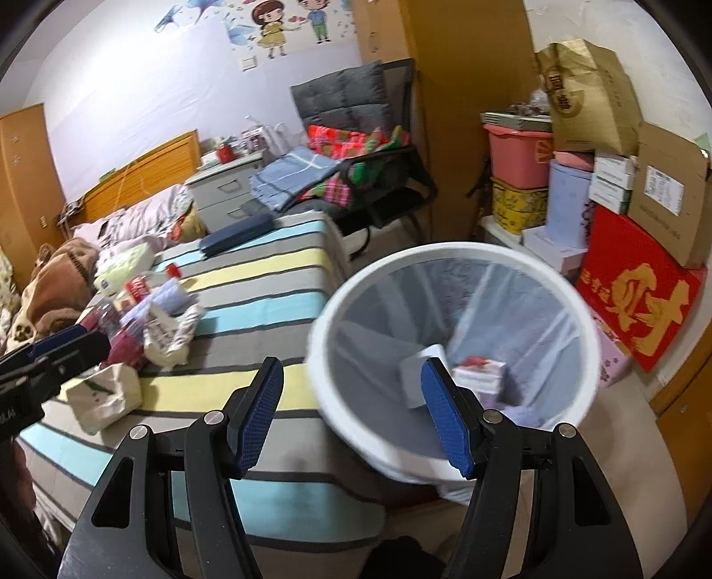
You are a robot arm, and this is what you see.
Quick one: how much further out is point [215, 155] than point [525, 182]? Answer in centimeters. 53.7 cm
need distance point [212, 230] to point [525, 182]
Answer in centimeters. 134.0 cm
Has point [212, 230] got more than 190 cm of space between it and the camera? (yes/no) No
Which of these is closer to the viewer: point [545, 333] or point [178, 192]? Point [545, 333]
Tell me which of point [430, 111] and point [140, 417] is more distant from the lens. Point [430, 111]
How long would a straight line from point [140, 417] to point [215, 155] be? Answer in centimeters. 146.7 cm
How much distance lies between point [545, 333] and point [178, 192], point to point? Answer in centimeters. 151.7 cm
